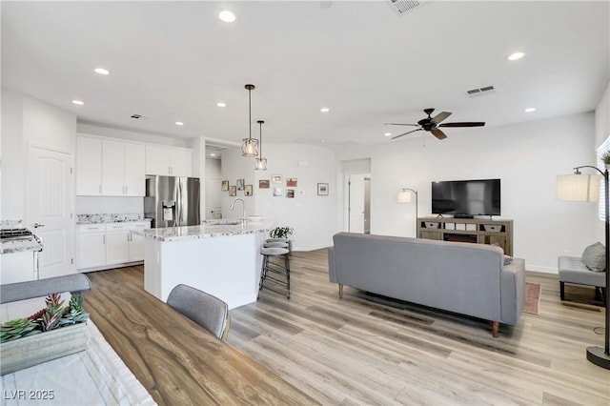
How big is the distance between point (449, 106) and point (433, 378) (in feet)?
12.5

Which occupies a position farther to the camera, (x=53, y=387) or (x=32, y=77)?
(x=32, y=77)

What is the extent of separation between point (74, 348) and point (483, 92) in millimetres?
4710

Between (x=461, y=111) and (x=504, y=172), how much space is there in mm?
1856

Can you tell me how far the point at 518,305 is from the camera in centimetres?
265

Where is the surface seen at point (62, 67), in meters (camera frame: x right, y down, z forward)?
(-2.59, -1.45, 3.11)

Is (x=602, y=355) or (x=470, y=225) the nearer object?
(x=602, y=355)

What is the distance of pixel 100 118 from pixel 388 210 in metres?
6.28

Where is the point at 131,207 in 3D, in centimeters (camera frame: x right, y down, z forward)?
(-362, 9, 606)

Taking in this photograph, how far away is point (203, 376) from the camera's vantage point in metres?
0.76

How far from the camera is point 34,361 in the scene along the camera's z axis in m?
0.78

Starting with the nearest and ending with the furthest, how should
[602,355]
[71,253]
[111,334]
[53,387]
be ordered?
[53,387], [111,334], [602,355], [71,253]

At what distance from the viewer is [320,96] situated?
159 inches

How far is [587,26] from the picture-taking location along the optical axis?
2.43m

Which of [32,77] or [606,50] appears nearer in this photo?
[606,50]

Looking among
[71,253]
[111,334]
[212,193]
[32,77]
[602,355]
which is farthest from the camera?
[212,193]

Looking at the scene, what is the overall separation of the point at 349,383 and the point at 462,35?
2.99 metres

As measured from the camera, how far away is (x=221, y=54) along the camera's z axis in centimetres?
285

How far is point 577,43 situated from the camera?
2.68 metres

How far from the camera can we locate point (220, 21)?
233 centimetres

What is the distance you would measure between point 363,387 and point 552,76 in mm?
3950

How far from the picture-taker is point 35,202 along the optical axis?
4051 millimetres

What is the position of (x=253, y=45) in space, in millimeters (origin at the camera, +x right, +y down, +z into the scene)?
(-477, -1449, 2678)
